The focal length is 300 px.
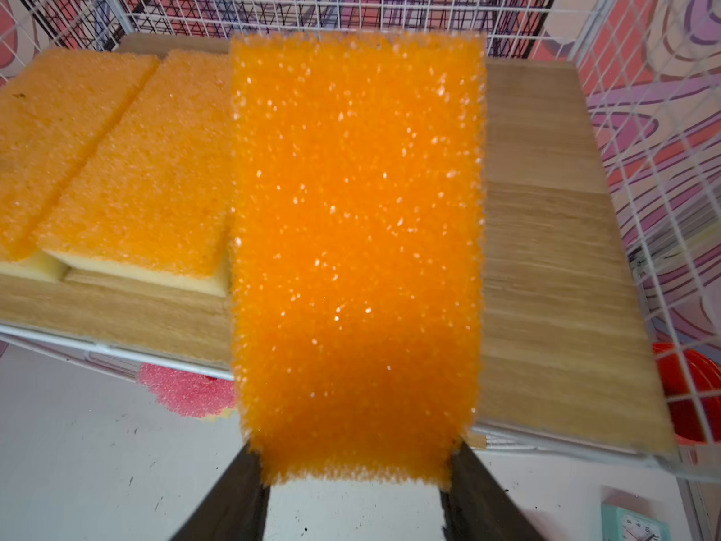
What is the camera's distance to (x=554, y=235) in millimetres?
127

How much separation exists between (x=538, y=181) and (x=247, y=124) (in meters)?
0.126

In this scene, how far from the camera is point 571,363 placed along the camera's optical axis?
104 mm

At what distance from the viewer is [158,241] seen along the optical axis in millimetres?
104

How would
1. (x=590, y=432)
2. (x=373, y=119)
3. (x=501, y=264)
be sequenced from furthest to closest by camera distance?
(x=501, y=264) > (x=590, y=432) > (x=373, y=119)

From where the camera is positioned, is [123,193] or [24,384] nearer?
[123,193]

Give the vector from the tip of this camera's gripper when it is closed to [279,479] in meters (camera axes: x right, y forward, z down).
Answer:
(-0.022, -0.008, 0.006)

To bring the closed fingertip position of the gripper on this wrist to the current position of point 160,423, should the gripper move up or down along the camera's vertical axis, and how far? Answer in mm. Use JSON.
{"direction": "down", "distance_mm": 179}

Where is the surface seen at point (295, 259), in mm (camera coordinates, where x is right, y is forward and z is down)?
(-17, 79, -3)

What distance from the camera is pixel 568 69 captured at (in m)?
0.176

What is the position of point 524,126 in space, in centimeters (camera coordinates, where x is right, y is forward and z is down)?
(8.3, 15.6, -6.8)

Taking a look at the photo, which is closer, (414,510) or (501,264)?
(501,264)

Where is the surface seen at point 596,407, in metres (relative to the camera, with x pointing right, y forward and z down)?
(0.075, 0.098, 0.040)

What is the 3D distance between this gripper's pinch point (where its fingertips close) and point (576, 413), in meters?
0.071

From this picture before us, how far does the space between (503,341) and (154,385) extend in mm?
247

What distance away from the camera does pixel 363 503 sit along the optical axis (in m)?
0.428

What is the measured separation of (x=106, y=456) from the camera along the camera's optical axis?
45.9 centimetres

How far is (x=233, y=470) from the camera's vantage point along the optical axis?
0.074 meters

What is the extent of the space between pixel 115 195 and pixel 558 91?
21.9cm

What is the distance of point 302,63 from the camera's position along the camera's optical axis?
0.243ft

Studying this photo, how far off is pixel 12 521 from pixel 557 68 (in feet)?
2.644

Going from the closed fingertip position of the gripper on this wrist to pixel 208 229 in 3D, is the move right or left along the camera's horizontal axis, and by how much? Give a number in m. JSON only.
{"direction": "left", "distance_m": 0.052}

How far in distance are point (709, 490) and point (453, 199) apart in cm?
65.9

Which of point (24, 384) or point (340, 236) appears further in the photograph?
point (24, 384)

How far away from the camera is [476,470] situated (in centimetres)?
7.4

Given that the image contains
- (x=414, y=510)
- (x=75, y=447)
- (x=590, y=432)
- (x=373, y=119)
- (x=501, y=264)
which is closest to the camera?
(x=373, y=119)
